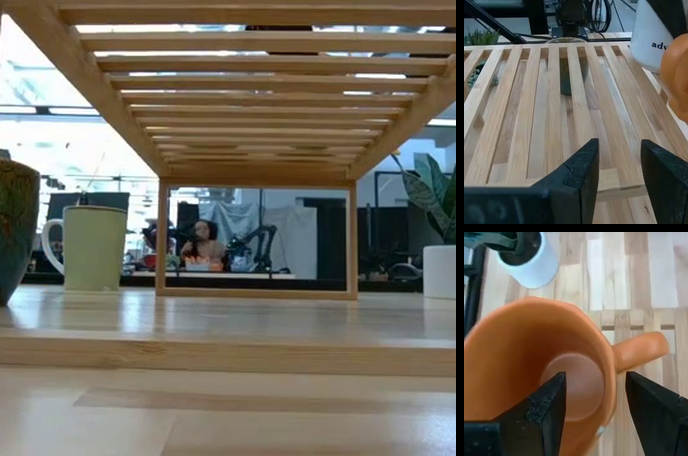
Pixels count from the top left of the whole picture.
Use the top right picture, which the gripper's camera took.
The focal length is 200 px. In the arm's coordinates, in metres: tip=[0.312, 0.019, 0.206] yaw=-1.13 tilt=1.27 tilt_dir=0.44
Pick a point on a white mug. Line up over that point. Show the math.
White mug: at (652, 34)
Going straight down, the gripper lands at: (612, 204)
Error right in the image ≈ 0.049 m
Error up in the image ≈ 0.164 m
Image right, in the arm's axes = (cos(yaw), sin(yaw)) = (cos(-1.13), sin(-1.13)) = (0.427, -0.904)
Image up, in the arm's axes = (-sin(yaw), cos(yaw)) = (0.904, 0.427)
Move = error right × image right + error up × image up = 0.049 × (0.427, -0.904) + 0.164 × (0.904, 0.427) = (0.169, 0.026) m
Target = tip + move = (0.312, 0.019) + (0.169, 0.026) = (0.481, 0.045) m
Distance to move = √(0.169² + 0.026²) = 0.171 m
Already lined up (within 0.02 m)? 0.171 ≥ 0.02, so no
